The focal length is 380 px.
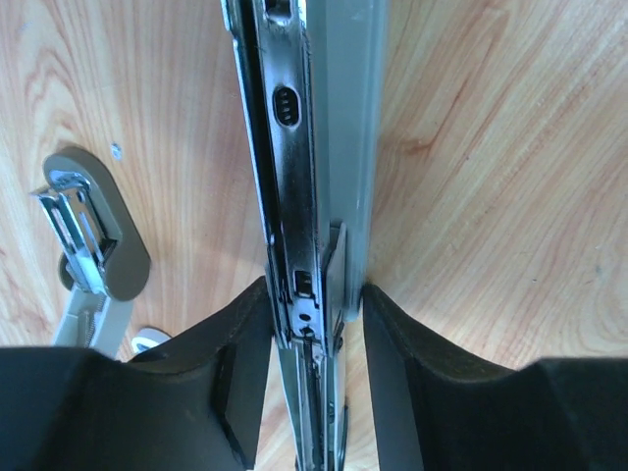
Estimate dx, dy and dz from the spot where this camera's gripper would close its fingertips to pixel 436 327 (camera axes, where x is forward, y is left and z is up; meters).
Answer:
(0.004, -0.047, -0.017)

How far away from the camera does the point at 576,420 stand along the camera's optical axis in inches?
1.20

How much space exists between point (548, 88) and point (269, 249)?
84 mm

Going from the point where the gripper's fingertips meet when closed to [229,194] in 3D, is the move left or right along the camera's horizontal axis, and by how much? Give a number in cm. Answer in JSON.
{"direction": "left", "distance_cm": 3.3}

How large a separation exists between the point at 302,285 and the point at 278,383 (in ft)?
0.393

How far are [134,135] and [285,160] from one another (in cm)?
7.3

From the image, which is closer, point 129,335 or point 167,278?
point 167,278

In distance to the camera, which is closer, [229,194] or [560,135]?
[560,135]

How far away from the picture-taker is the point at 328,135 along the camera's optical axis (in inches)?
4.22

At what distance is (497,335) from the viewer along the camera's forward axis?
0.146m

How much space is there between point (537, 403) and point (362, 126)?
0.280 feet

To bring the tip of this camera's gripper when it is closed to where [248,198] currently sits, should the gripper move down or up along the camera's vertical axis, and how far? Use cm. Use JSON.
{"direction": "up", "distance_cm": 3.3}

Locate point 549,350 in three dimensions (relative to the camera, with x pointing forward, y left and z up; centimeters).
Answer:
(14.3, -8.6, -4.2)

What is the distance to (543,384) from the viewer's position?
1.29 inches

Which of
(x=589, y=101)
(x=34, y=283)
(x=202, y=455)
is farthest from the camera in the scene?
(x=34, y=283)

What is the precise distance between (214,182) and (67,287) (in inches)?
3.55

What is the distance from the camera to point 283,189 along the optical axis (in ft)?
0.340

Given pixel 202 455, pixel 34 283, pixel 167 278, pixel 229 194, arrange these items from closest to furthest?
1. pixel 202 455
2. pixel 229 194
3. pixel 167 278
4. pixel 34 283

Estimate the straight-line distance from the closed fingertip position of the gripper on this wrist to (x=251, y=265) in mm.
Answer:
32

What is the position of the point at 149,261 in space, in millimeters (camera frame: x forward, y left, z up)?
(180, 80, -11)

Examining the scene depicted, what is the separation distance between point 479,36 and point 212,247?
123 mm

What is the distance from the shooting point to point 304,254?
0.115 metres

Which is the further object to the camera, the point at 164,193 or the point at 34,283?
the point at 34,283

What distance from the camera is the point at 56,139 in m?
0.151

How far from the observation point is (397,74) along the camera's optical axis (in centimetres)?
9.9

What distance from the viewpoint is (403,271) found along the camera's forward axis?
140 millimetres

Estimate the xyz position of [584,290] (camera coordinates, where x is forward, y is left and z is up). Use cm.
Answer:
(12.2, -8.5, -1.7)
